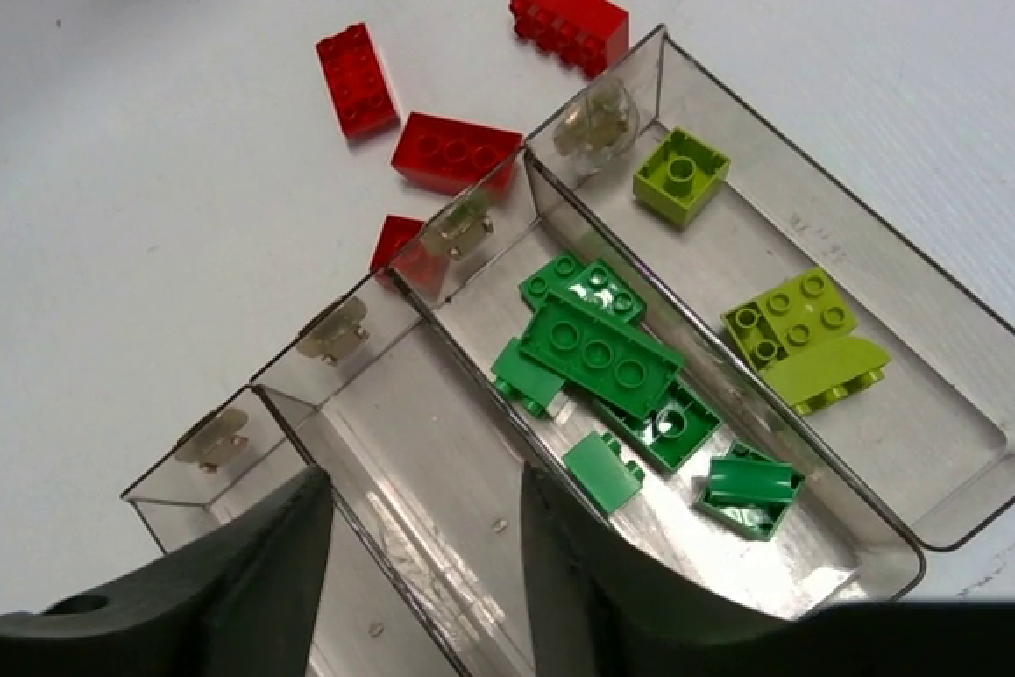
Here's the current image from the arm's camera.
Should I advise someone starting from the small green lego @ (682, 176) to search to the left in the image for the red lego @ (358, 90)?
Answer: Yes.
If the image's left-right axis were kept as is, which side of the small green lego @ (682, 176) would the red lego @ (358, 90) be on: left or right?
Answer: Left.
